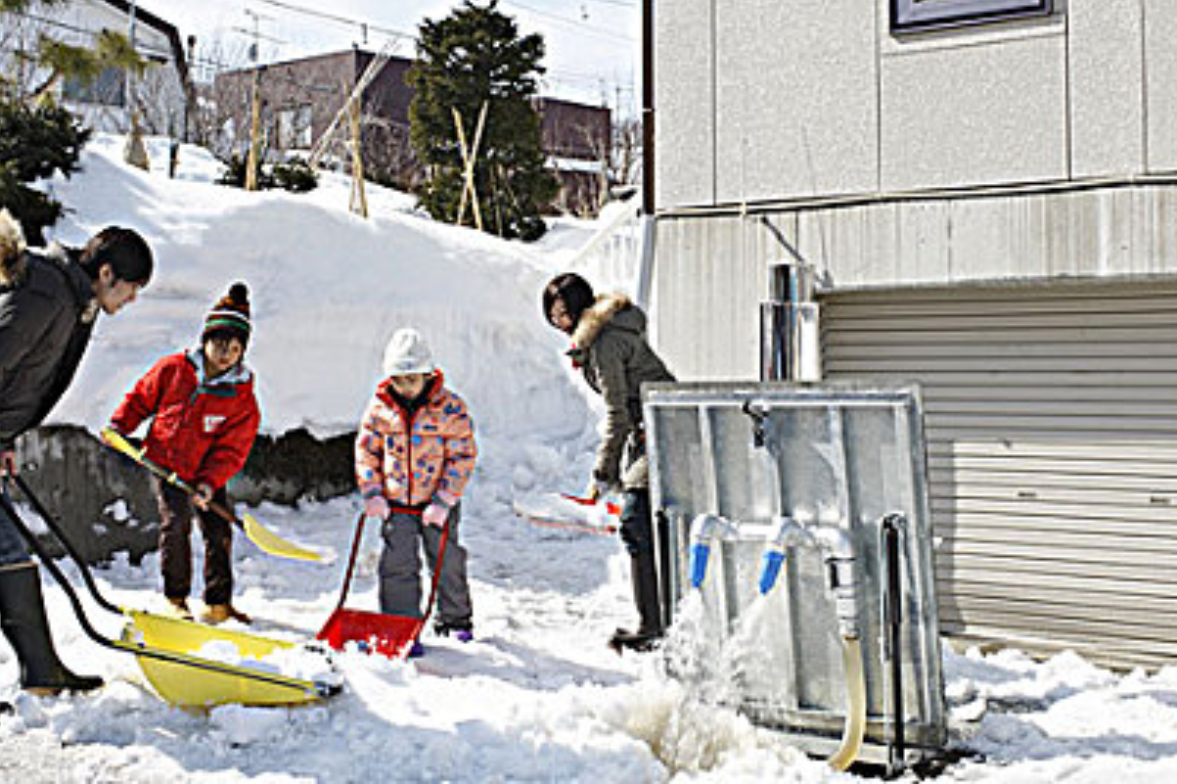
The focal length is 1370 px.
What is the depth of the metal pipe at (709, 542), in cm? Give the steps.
Edge pixels: (729, 520), (690, 585)
Real span ≈ 28.4 cm
Span in the image = √((729 − 690)² + (585 − 520)²) = 76 px
Distance from the camera = focal length × real span ÷ span in the image = 1370 × 28.4 ÷ 76 = 511.9 cm
